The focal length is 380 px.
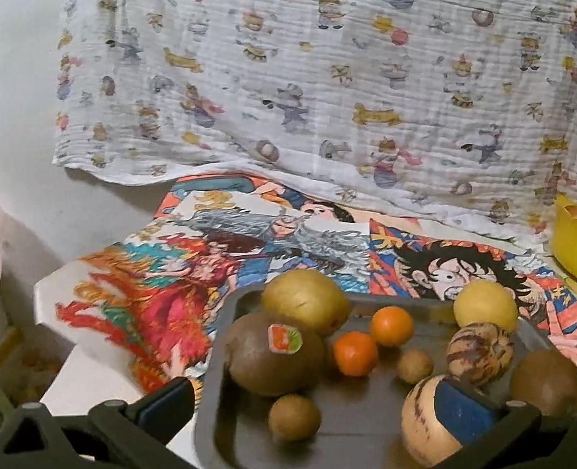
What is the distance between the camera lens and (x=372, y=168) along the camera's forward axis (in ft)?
1.86

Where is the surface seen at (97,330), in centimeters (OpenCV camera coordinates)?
(-12.5, 5.8, 21.6)

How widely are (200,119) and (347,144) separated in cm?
23.7

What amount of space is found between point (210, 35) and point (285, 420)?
1.801 feet

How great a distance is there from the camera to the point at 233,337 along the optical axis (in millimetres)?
222

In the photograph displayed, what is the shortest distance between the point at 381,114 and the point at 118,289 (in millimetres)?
435

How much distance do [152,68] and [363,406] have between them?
1.908ft

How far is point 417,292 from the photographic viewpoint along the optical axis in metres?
0.38

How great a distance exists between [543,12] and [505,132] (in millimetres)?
229

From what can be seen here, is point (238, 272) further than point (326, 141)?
No

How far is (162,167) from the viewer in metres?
0.61

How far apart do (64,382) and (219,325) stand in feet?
0.41

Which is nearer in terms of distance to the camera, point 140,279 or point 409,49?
point 140,279

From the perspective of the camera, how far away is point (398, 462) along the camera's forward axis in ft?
0.61

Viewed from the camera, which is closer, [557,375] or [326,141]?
[557,375]

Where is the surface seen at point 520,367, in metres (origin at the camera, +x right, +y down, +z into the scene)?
(0.171, 0.093, 0.225)

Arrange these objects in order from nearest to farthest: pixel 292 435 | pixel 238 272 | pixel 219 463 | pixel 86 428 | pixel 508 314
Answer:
pixel 86 428 → pixel 219 463 → pixel 292 435 → pixel 508 314 → pixel 238 272

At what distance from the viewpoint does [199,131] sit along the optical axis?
1.914ft

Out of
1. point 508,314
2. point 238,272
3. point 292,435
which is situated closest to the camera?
point 292,435

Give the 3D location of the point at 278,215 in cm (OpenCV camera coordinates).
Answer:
(-1.4, -2.6, 51.0)

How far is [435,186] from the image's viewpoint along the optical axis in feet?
1.85

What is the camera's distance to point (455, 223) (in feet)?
1.90

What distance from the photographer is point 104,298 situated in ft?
0.83
